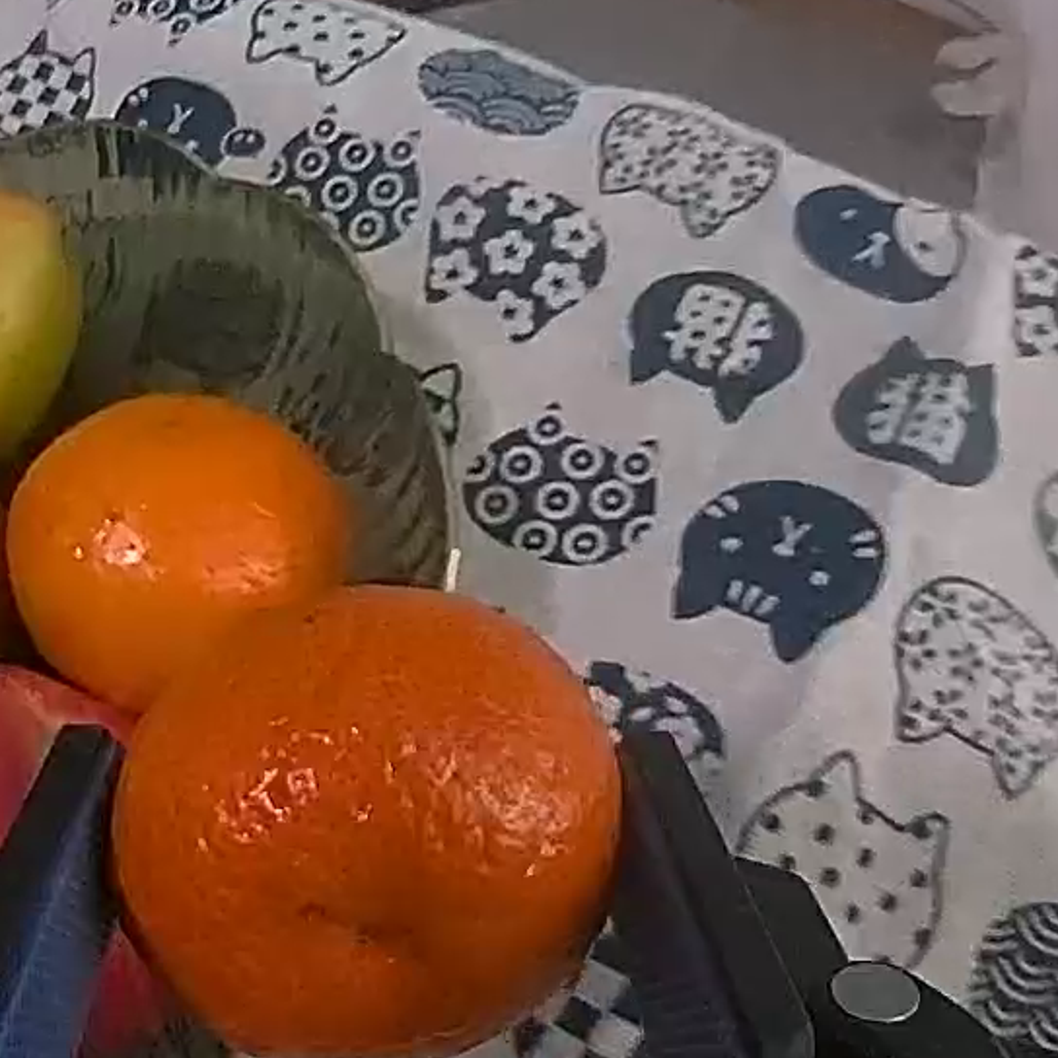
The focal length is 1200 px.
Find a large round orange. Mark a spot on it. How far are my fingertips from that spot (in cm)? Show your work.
Where the fingertips would meet: at (370, 795), depth: about 12.9 cm
Large round orange: at (364, 823), depth: about 9.0 cm
Ahead = object depth - fingertip depth = 9.0 - 12.9 = -3.9 cm
Right of the fingertips: about -0.1 cm
Down from the fingertips: about -0.9 cm
Straight-line distance = sqrt(ahead^2 + right^2 + down^2) = sqrt((-3.9)^2 + (-0.1)^2 + (-0.9)^2) = 4.0 cm
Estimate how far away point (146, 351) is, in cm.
28.4
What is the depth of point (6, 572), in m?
0.225
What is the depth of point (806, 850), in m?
0.193
